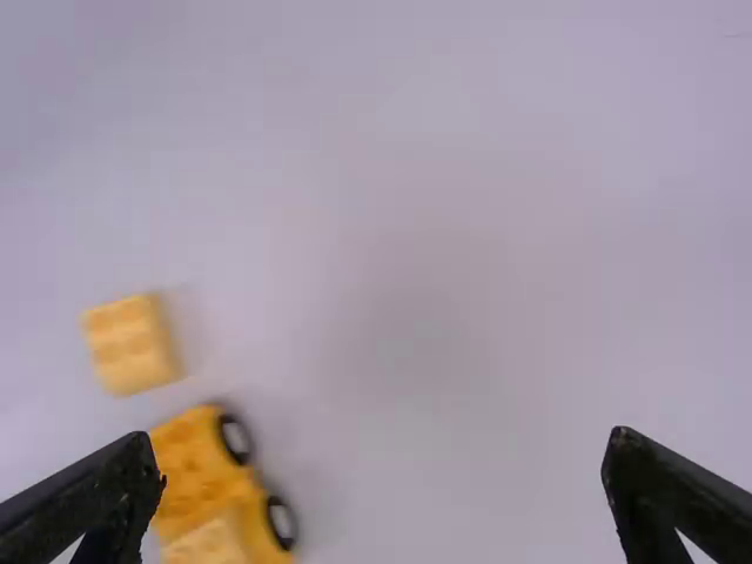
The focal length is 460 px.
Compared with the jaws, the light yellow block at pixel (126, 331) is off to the left.
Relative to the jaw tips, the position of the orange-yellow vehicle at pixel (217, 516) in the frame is lower.
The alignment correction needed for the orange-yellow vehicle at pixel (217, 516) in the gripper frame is 72 millimetres to the left and 107 millimetres down.
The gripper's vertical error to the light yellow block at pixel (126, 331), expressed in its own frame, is 41 millimetres down.
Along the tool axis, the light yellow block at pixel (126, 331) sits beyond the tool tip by 115 millimetres.
